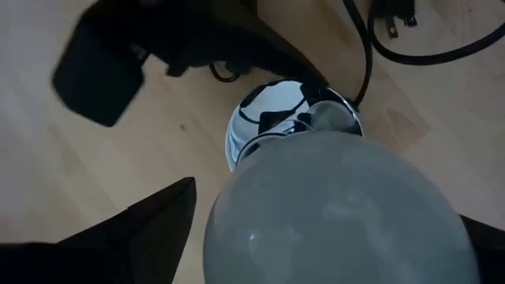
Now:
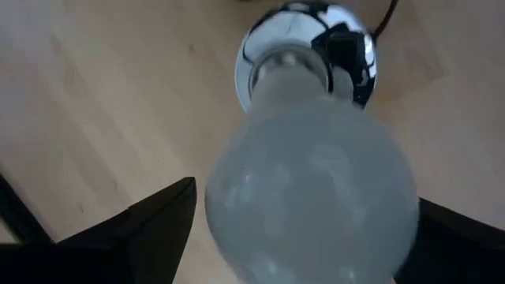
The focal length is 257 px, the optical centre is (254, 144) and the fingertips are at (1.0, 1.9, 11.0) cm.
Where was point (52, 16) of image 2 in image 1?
[52, 107]
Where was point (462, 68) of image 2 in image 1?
[448, 124]
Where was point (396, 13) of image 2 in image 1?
[371, 83]
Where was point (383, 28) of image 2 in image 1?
[362, 97]
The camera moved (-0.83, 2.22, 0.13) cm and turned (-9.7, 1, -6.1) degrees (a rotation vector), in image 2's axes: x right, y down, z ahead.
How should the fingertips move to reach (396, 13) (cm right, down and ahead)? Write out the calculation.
Same point in image 1: (371, 83)
Lens distortion: small
With the camera's turn undone = (371, 83) rotated by (9.7, -1, 6.1) degrees = (380, 49)
Parallax in y = 49 - 13 = 36 px
Pixels from centre = 49 - 144 = -95 px
Depth = (focal length * move down - pixels from centre * move ahead) / parallax = (257 * 2.22 - (-95) * 0.13) / 36 = (570.54 - (-12.35)) / 36 = 582.89 / 36 = 16.2 cm
Right of the camera: about 9.1 cm
Down from the camera: about -8.4 cm
Offset = (right, down, depth) - fingertips = (9.1, -8.4, 16.2) - (1.0, 1.9, 11.0) = (8.1, -10.3, 5.2) cm
Between the fingers? no
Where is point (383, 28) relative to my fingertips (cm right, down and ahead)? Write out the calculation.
Same point in image 1: (362, 97)
Lens distortion: small
With the camera's turn undone = (362, 97) rotated by (9.7, -1, 6.1) degrees = (368, 63)
Parallax in y = 63 - 28 = 35 px
Pixels from centre = 63 - 144 = -81 px
Depth = (focal length * move down - pixels from centre * move ahead) / parallax = (257 * 2.22 - (-81) * 0.13) / 35 = (570.54 - (-10.53)) / 35 = 581.07 / 35 = 16.6 cm
Right of the camera = (x - centre x) * depth / focal length = (383 - 254) * 16.6 / 257 = 8.3 cm
Down from the camera = (y - centre y) * depth / focal length = (28 - 144) * 16.6 / 257 = -7.5 cm
Offset = (right, down, depth) - fingertips = (8.3, -7.5, 16.6) - (1.0, 1.9, 11.0) = (7.3, -9.4, 5.6) cm
Between the fingers? no
